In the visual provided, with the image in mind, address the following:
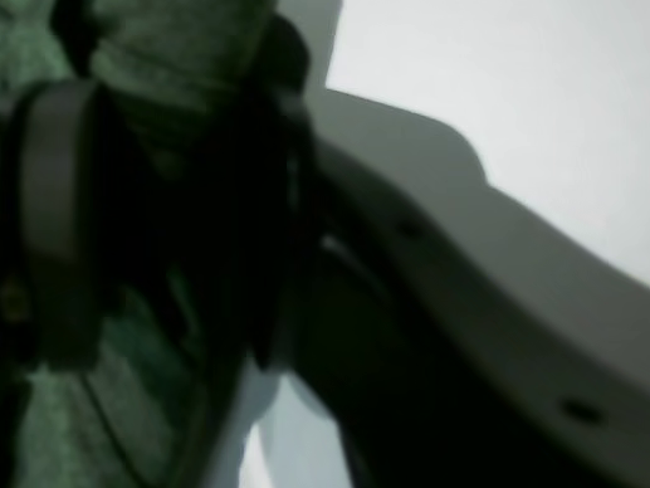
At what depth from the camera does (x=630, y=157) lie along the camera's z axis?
112mm

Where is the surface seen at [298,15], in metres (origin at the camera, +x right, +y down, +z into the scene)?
(-0.005, -0.043, 0.129)

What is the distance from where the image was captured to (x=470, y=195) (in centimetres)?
12.3

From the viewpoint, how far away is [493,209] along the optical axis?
0.399 ft

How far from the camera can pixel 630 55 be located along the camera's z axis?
11.1 centimetres

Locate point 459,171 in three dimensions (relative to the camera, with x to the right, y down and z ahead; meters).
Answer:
(0.022, -0.013, 0.124)

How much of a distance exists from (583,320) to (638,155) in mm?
26

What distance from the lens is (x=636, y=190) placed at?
0.369ft

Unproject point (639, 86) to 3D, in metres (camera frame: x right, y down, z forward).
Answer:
(0.046, -0.024, 0.111)

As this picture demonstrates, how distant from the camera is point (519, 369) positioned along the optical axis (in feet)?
0.215

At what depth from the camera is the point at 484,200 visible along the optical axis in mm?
122

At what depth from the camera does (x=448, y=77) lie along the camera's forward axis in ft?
0.404

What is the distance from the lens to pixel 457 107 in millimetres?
123
